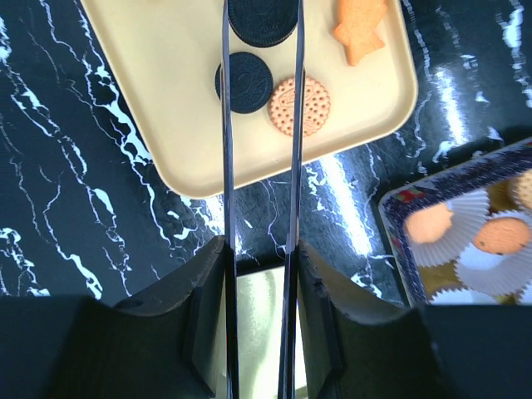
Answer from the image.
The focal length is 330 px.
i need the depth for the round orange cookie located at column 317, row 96 25.4 cm
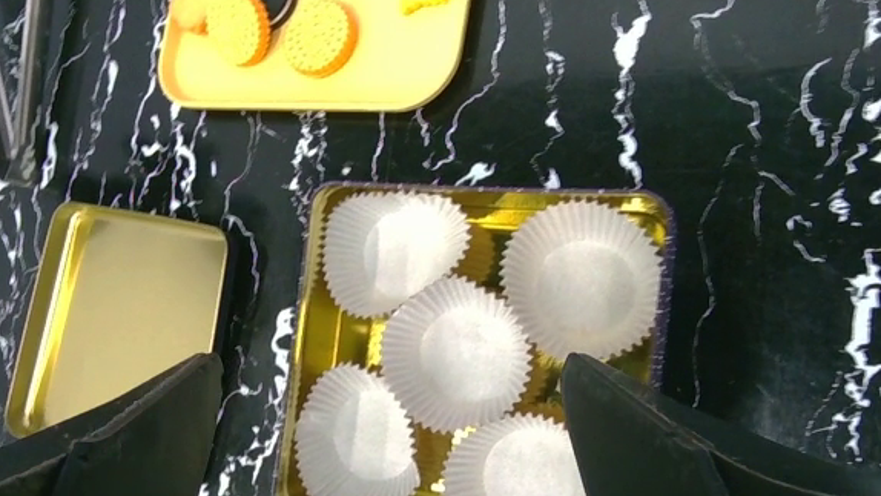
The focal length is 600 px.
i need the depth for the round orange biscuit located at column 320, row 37 36.3 cm
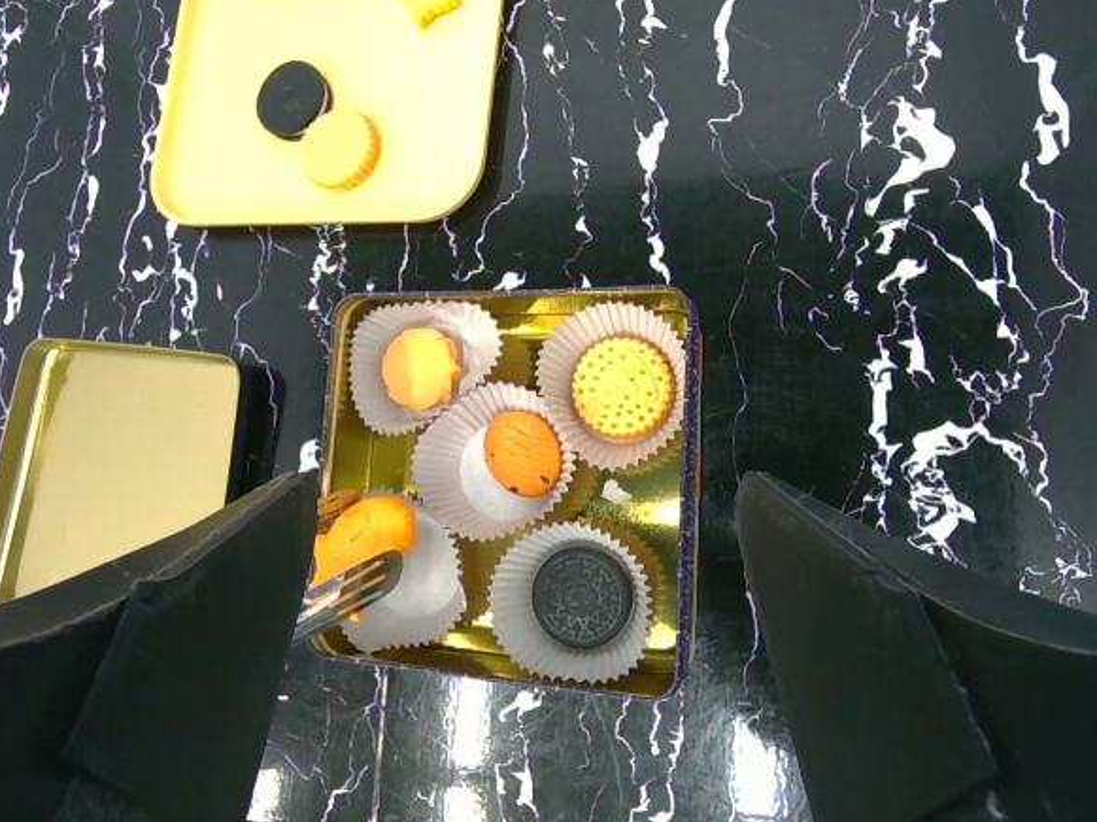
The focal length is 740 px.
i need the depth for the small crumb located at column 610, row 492 35.0 cm
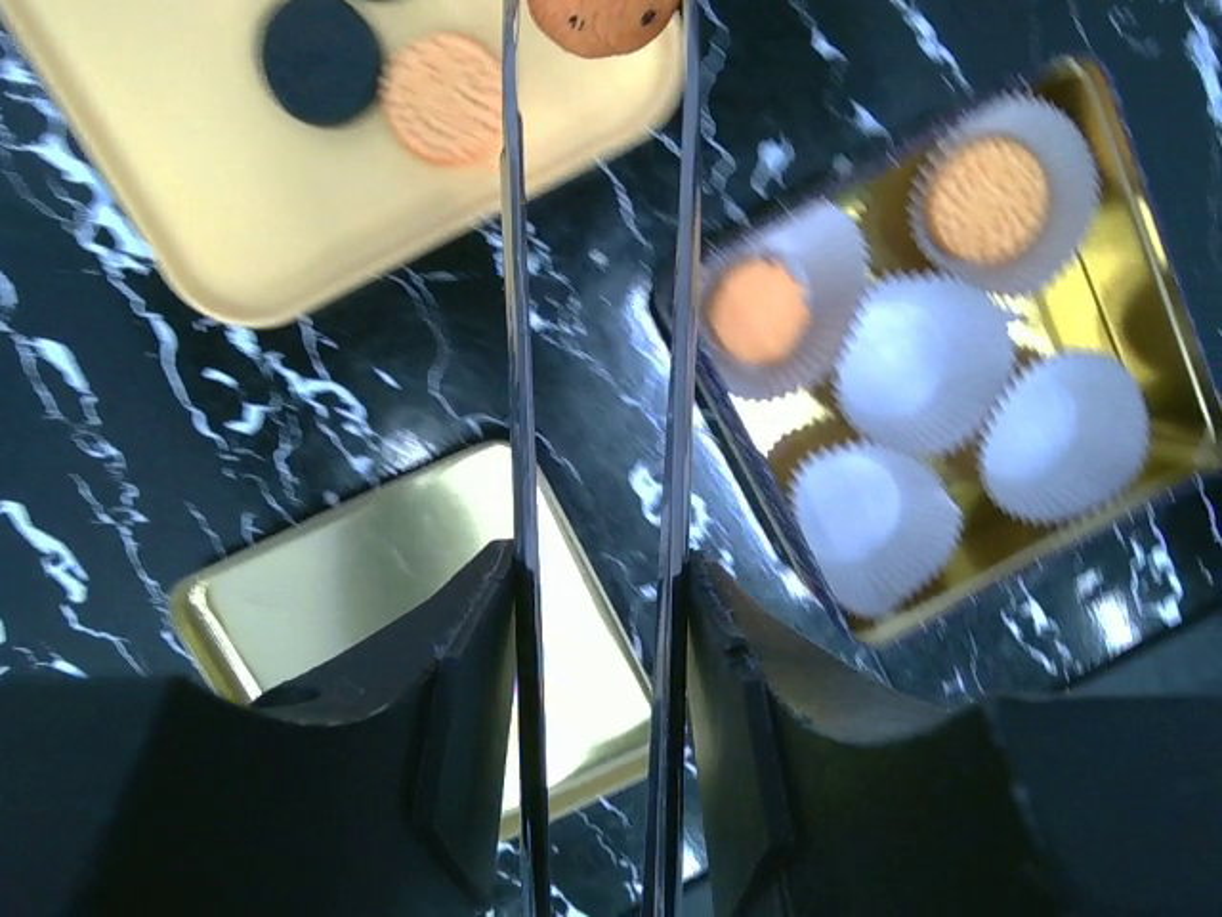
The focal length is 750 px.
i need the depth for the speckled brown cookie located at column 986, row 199 29.7 cm
